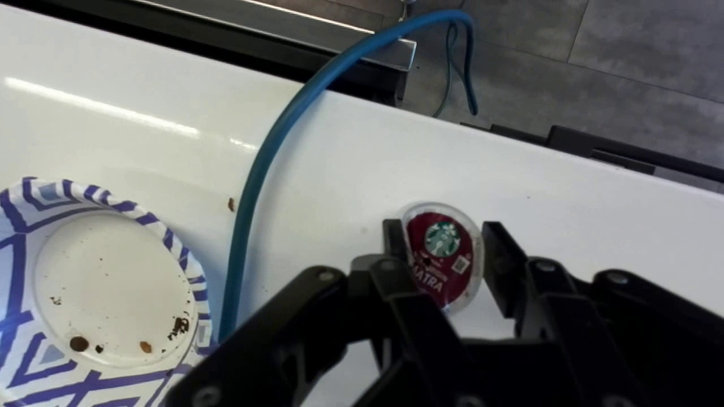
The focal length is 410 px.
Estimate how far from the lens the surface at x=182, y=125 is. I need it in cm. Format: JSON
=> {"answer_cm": 22.6}
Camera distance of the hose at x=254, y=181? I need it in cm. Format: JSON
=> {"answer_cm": 21.3}
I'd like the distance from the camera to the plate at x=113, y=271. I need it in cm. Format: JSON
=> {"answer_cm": 24.7}
